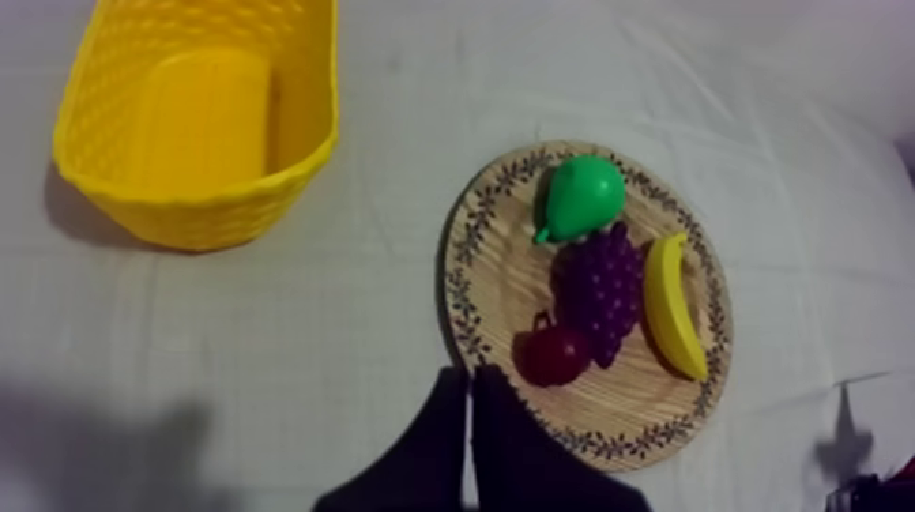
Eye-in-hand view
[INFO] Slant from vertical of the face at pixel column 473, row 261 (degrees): 84 degrees
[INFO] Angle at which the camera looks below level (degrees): 61 degrees
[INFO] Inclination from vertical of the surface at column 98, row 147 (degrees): 12 degrees
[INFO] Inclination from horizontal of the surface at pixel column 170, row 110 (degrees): 1 degree
